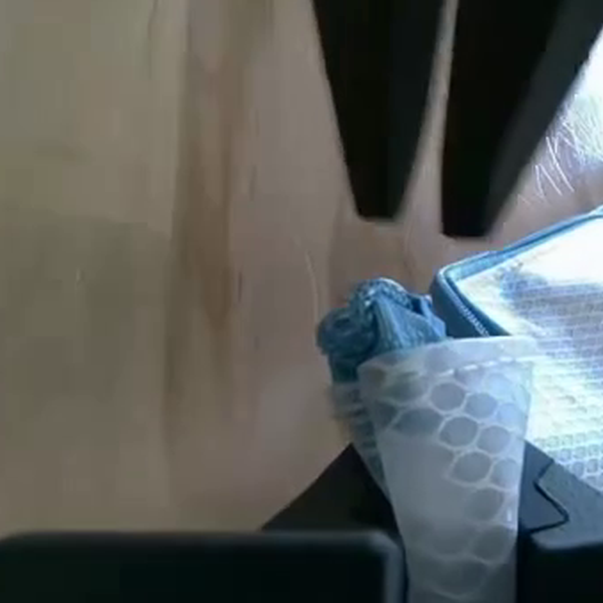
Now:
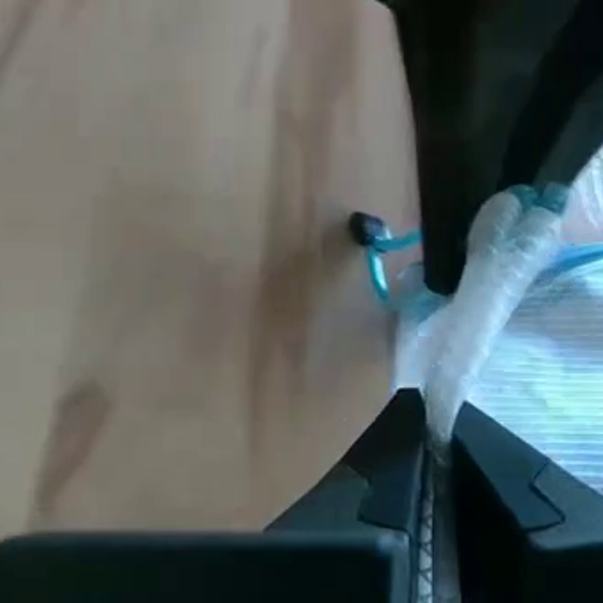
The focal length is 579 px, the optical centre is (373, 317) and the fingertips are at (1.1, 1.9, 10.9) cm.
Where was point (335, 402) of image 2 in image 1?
[270, 376]
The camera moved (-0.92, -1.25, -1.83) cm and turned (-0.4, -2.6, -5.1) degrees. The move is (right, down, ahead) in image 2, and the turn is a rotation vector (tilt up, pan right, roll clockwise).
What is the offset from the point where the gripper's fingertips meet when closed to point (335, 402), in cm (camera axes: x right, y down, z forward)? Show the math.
Same point in image 1: (270, 376)
Lens distortion: small
With the camera's turn undone = (270, 376) rotated by (0.4, 2.6, 5.1) degrees = (292, 363)
Shift in x = 292 − 335 = -43 px
Pixels from centre = 292 − 373 = -81 px
Depth = (focal length × move right − pixels from centre × move ahead) ÷ shift = (579 × (-0.92) − (-81) × (-1.83)) ÷ (-43) = (-532.68 − 148.23) ÷ (-43) = -680.91 ÷ (-43) = 15.8 cm
Right of the camera = (x − centre x) × depth ÷ focal length = (335 − 373) × 15.8 ÷ 579 = -1.0 cm
Down from the camera = (y − centre y) × depth ÷ focal length = (402 − 317) × 15.8 ÷ 579 = 2.3 cm
From the fingertips = (right, down, depth) − fingertips = (-1.0, 2.3, 15.8) − (1.1, 1.9, 10.9) = (-2.1, 0.4, 4.9) cm
If I closed now, would that point be between the fingertips? no
